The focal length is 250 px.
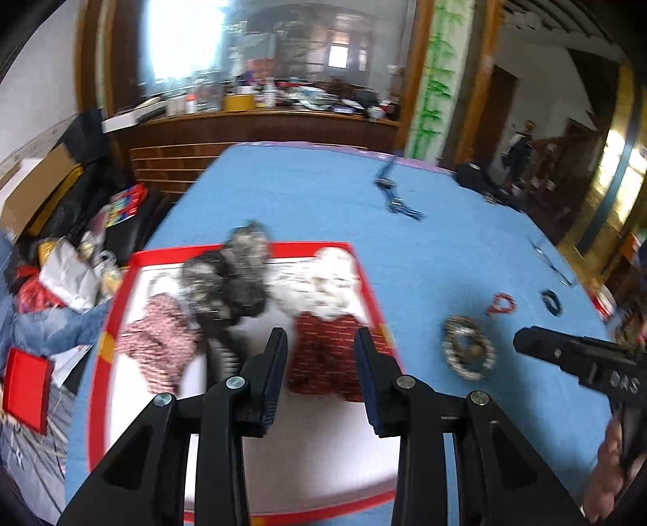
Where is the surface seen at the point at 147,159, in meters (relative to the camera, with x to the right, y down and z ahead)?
(-0.736, -0.471, 0.786)

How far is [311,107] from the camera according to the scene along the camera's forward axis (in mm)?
706

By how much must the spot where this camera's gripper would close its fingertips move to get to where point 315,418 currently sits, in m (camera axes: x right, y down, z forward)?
(-0.005, 0.083, 0.043)

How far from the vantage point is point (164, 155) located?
2.525 feet

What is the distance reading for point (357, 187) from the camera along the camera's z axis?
0.476 m

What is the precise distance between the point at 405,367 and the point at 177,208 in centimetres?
41.9

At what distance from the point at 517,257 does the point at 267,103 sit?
0.837m

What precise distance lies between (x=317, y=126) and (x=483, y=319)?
2.384 feet

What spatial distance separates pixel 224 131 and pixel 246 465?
34.80 inches

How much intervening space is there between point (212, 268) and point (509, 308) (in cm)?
39.4

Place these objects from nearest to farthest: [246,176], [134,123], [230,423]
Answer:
[230,423], [246,176], [134,123]

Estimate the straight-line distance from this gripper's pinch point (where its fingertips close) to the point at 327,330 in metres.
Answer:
0.063

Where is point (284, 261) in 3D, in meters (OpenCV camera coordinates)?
(-0.043, -0.010, 0.288)

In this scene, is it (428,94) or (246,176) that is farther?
(428,94)

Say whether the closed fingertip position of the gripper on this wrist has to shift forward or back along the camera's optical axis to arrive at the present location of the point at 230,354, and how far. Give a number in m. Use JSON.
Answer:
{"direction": "forward", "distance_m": 0.041}

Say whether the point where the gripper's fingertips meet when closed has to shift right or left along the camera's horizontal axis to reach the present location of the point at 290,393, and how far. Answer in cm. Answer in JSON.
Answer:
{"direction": "left", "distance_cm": 2.5}

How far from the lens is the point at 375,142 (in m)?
0.766

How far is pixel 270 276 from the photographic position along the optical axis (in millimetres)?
241

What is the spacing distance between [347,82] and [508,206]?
706 mm

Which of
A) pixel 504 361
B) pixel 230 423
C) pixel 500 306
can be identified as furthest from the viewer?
pixel 500 306

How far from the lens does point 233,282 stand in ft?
0.671

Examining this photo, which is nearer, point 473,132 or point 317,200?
point 317,200

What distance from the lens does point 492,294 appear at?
306 mm

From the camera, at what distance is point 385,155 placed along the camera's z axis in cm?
64.7

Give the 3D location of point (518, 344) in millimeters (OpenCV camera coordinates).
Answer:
(137, 51, 128)

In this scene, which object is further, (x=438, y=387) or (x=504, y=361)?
(x=504, y=361)

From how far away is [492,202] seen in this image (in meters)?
0.565
